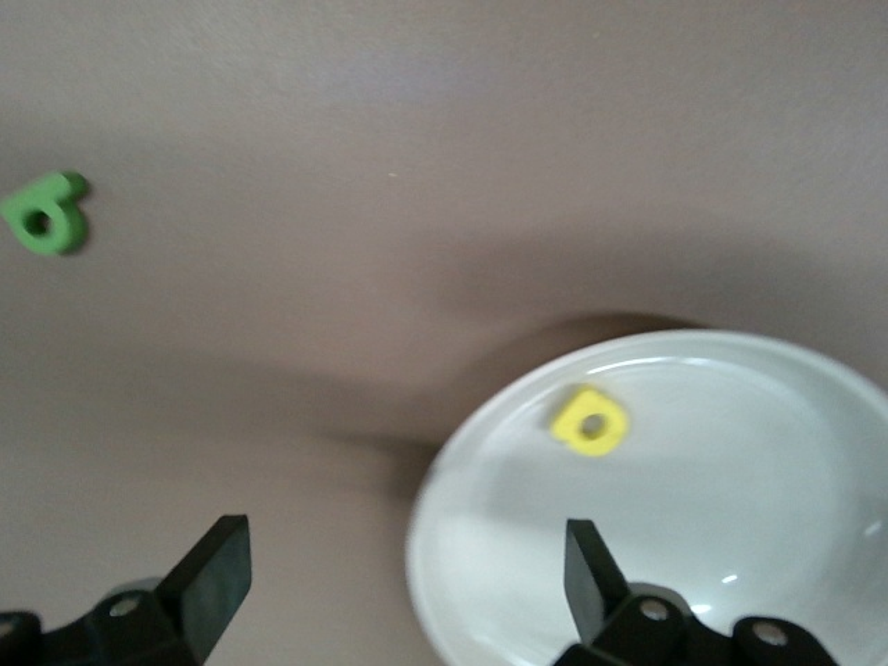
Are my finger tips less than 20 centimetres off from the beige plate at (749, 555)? yes
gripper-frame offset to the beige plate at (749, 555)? right 13.9 centimetres, down 4.1 centimetres, forward 5.6 centimetres
